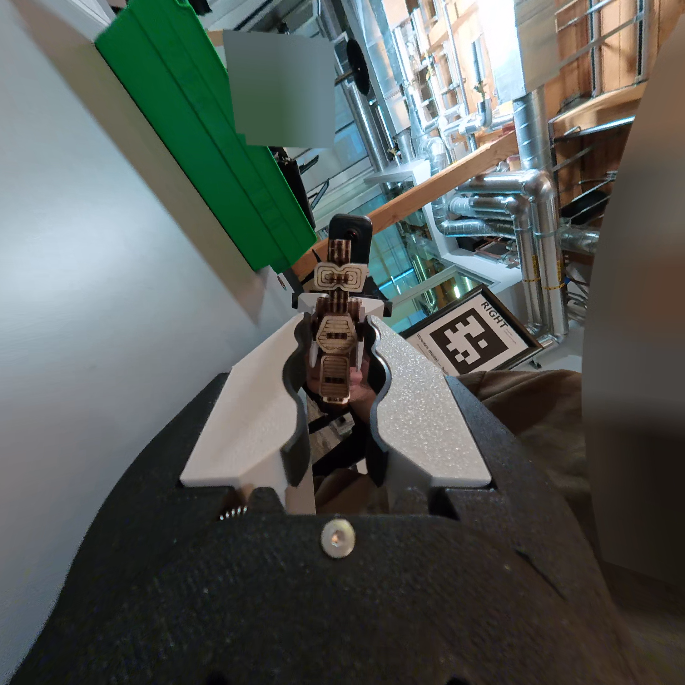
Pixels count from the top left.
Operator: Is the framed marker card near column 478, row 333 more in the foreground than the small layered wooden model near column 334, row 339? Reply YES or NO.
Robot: NO
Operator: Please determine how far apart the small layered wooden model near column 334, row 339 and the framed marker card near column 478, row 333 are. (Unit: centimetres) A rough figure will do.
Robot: roughly 78 centimetres
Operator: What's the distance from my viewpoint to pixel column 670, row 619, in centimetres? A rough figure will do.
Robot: It's about 18 centimetres away.
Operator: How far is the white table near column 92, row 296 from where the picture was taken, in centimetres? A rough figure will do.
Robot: Maybe 13 centimetres.
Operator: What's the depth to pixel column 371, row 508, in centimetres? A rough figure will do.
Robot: I'd say 30 centimetres.
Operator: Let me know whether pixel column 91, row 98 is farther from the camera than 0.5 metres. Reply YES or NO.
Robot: NO
